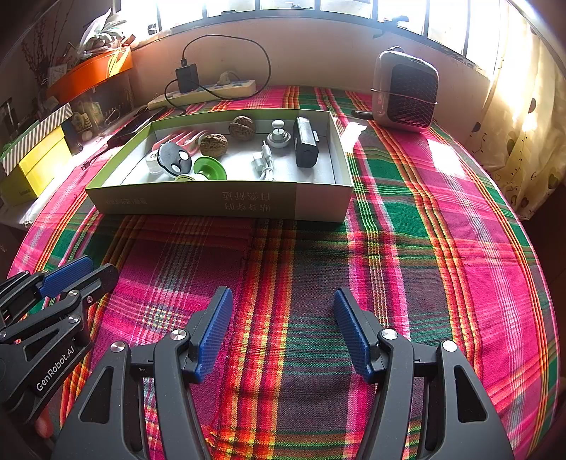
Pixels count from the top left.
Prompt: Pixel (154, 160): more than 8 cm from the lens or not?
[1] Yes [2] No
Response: [1]

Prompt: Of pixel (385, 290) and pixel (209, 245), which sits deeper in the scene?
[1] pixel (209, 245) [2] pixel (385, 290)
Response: [1]

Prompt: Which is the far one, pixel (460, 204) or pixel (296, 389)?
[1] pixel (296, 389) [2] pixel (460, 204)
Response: [2]

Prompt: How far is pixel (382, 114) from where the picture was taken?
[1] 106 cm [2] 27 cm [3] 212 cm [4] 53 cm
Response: [2]

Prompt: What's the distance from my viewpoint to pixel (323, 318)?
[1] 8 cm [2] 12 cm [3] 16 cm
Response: [2]

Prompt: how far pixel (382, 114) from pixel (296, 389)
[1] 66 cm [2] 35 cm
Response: [2]

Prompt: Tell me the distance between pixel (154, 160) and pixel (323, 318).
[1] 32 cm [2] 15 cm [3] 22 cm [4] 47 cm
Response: [3]

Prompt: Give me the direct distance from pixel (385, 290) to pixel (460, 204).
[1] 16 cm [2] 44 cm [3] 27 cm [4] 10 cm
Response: [1]

